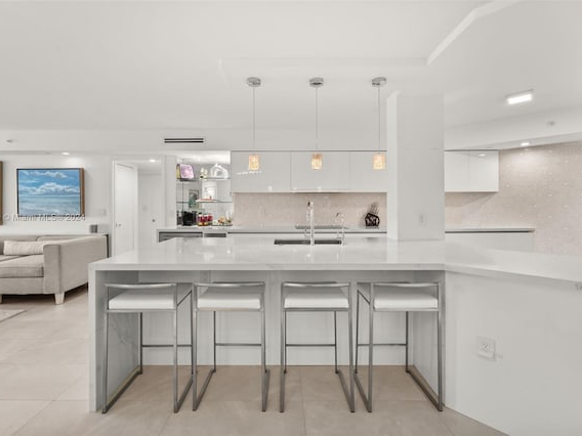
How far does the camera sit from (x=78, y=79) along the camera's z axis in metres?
3.26

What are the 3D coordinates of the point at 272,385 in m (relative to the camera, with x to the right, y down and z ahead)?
(-0.13, 1.14, 2.29)

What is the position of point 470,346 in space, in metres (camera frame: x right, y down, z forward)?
(1.04, 0.74, 1.97)

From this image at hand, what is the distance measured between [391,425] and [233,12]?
270 cm

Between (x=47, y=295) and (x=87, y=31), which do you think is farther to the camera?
(x=47, y=295)

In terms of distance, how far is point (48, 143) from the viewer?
17.4 feet

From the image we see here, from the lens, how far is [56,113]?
4362 mm

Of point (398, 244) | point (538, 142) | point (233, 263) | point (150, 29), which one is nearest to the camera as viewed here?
point (233, 263)

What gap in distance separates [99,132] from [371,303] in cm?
520

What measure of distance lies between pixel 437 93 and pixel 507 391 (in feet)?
8.83

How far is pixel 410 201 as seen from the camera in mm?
3215

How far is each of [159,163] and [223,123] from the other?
5.22 feet

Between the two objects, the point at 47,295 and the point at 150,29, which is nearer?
the point at 150,29

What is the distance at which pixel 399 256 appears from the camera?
227cm

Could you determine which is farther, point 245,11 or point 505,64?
point 505,64

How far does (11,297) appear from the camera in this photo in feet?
15.0

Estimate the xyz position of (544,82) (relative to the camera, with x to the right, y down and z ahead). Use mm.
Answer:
(2394, -1284, 3242)

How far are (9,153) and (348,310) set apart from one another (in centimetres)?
626

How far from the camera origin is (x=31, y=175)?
18.6ft

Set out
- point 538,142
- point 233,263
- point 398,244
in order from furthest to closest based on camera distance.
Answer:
point 538,142 > point 398,244 > point 233,263

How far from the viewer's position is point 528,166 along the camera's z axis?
5.06 meters

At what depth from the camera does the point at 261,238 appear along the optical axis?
353 centimetres

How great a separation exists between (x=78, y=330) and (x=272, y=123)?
11.7 ft
